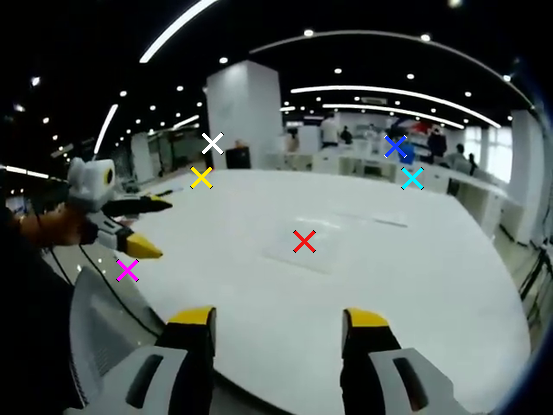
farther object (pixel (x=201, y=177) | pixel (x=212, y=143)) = pixel (x=212, y=143)
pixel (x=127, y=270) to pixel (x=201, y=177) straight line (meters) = 1.2
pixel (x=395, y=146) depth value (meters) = 2.0
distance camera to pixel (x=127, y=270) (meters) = 0.4
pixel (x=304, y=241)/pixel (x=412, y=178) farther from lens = pixel (x=412, y=178)
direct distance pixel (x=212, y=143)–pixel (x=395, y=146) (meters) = 3.0
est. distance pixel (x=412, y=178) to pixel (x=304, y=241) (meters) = 2.3
